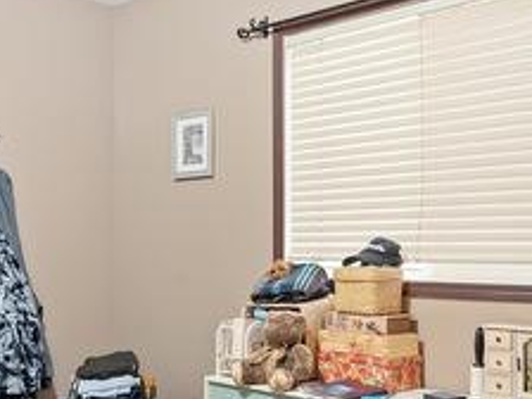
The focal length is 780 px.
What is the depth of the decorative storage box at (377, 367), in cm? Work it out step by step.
Edge pixels: (318, 369), (423, 365)
Actual size ~ 37.9 cm
Size in the image = sqrt((423 - 318)**2 + (369 - 365)**2) = 105 px
Distance = focal length * actual size / size in the image = 780 * 37.9 / 105 = 281.5 cm
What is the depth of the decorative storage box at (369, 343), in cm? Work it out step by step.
Edge pixels: (319, 341), (420, 345)
Actual size ~ 36.3 cm
Size in the image = sqrt((420 - 319)**2 + (345 - 341)**2) = 101 px
Distance = focal length * actual size / size in the image = 780 * 36.3 / 101 = 280.3 cm
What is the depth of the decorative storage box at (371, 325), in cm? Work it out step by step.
Edge pixels: (325, 324), (417, 324)
Actual size ~ 33.3 cm
Size in the image = 417 - 325 = 92 px
Distance = focal length * actual size / size in the image = 780 * 33.3 / 92 = 282.3 cm
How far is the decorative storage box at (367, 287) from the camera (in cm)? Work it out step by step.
Edge pixels: (333, 290), (403, 290)
Actual size ~ 25.1 cm
Size in the image = 403 - 333 = 70 px
Distance = focal length * actual size / size in the image = 780 * 25.1 / 70 = 279.7 cm
